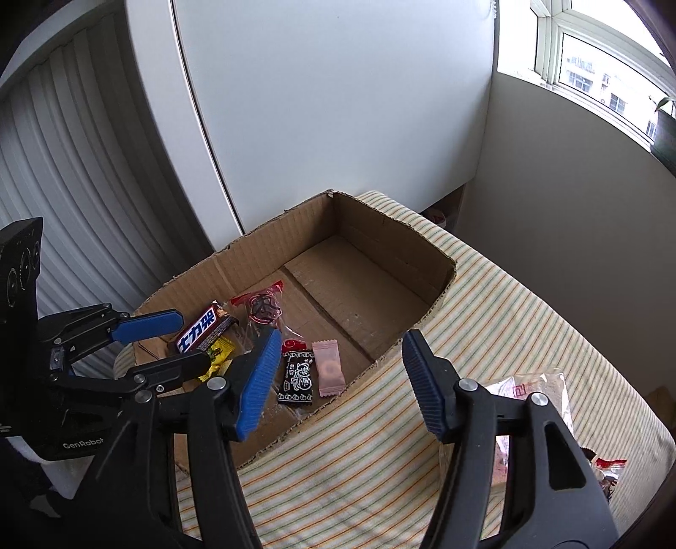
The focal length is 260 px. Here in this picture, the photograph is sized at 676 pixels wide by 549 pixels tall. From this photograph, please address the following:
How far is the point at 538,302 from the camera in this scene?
22.6 centimetres

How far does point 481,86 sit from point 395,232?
47.7 centimetres

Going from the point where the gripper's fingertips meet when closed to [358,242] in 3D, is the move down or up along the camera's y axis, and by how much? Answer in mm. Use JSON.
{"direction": "up", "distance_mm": 63}

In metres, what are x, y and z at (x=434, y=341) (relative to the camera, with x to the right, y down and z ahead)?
(0.086, 0.068, 0.218)

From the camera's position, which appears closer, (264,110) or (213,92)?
(213,92)

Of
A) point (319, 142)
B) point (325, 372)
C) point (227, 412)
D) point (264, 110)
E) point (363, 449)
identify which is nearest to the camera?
point (227, 412)

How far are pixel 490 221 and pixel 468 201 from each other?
0.296 feet

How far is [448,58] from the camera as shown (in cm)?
30.9

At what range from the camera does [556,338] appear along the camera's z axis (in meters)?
0.194

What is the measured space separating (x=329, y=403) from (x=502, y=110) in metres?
0.672

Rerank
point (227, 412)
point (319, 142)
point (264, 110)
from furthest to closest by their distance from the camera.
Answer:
point (319, 142) → point (264, 110) → point (227, 412)

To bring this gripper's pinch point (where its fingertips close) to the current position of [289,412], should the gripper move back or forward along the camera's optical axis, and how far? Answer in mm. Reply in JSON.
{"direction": "forward", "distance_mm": 52}

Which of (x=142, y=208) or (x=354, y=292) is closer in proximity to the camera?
(x=354, y=292)

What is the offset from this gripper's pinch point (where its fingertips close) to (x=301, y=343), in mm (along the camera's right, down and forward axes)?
(-33, 27, 79)

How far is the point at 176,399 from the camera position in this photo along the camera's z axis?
6.6 cm

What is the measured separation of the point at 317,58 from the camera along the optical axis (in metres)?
0.212

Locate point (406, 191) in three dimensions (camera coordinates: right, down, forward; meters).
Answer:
(0.126, -0.140, 0.461)

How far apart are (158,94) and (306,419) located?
0.262 metres

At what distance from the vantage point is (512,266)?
2.140ft

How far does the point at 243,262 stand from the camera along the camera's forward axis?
0.820ft

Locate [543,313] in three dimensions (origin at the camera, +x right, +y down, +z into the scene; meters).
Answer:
(0.222, 0.051, 0.216)

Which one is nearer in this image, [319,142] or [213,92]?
[213,92]

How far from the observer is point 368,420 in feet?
0.583

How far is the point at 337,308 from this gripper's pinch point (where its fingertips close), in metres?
0.115

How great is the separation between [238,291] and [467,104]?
54.6 centimetres

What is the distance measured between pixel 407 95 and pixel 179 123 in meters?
0.313

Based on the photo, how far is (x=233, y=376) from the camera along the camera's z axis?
3.13 inches
